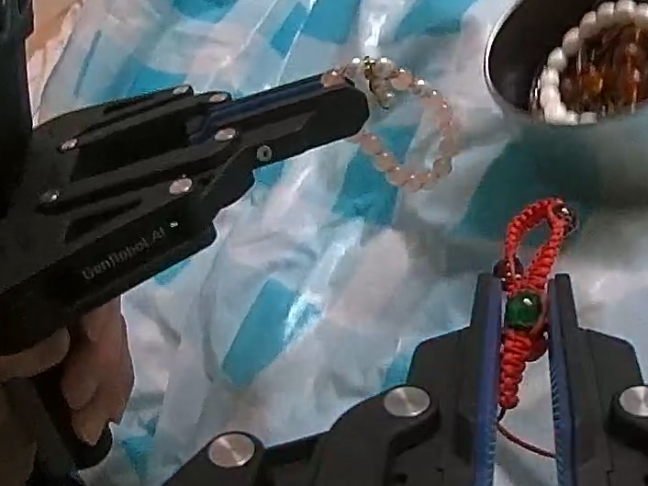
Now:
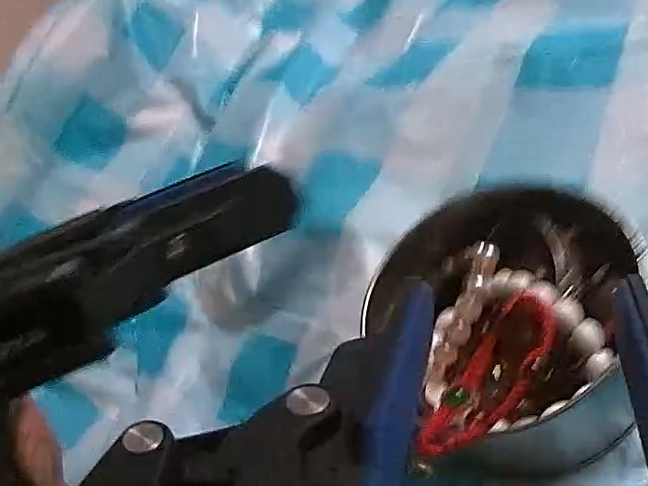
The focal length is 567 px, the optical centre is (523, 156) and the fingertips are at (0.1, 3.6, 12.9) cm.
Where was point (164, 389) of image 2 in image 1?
[280, 196]
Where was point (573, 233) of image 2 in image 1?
out of view
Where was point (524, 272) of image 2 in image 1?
[630, 0]
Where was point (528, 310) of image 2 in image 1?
[634, 33]
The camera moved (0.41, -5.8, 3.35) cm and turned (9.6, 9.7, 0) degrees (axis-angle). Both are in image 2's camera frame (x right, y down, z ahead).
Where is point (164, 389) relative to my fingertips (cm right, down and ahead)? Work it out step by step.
In image 1: (280, 196)
Lens distortion: too large to triangulate
Depth by eye ≈ 25.9 cm
Right of the camera ≈ -20.8 cm
Down from the camera ≈ 13.5 cm
From the fingertips = (right, down, depth) - fingertips = (-20.8, 13.5, 25.9) - (0.1, 3.6, 12.9) = (-20.9, 9.9, 13.0) cm
Would the fingertips close on that exact spot? no
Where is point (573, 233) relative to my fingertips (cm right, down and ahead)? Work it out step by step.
In image 1: out of view, so can't triangulate
Depth by eye ≈ 19.8 cm
Right of the camera = (x - centre x) * depth / focal length = (573 - 523) * 19.8 / 567 = 1.7 cm
Down from the camera = (y - centre y) * depth / focal length = (233 - 156) * 19.8 / 567 = 2.7 cm
From the fingertips = (right, down, depth) - fingertips = (1.7, 2.7, 19.8) - (0.1, 3.6, 12.9) = (1.6, -0.9, 6.9) cm
Would the fingertips close on that exact spot? no
